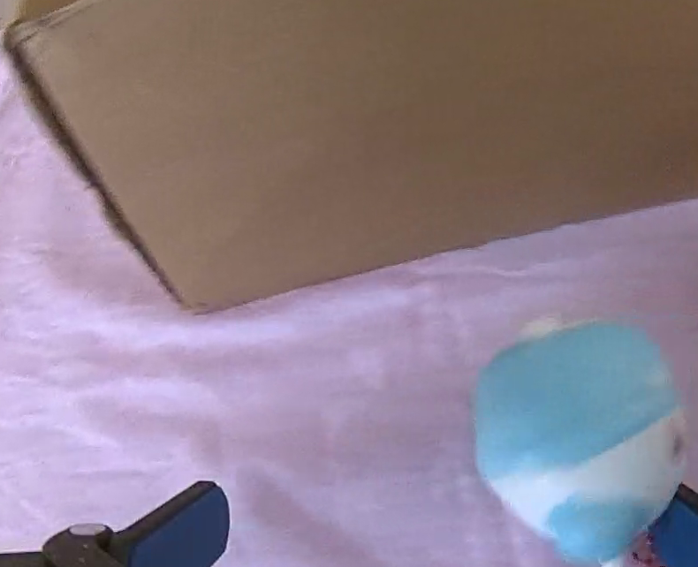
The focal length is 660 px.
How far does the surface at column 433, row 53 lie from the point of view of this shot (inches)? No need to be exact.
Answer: 5 in
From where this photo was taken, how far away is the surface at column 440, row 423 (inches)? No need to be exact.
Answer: 6 in
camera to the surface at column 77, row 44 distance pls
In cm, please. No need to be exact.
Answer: 11 cm
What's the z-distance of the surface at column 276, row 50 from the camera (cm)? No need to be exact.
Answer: 12 cm
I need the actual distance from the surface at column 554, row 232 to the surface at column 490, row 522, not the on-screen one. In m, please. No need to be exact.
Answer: 0.09 m
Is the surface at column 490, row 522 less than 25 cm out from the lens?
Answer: yes
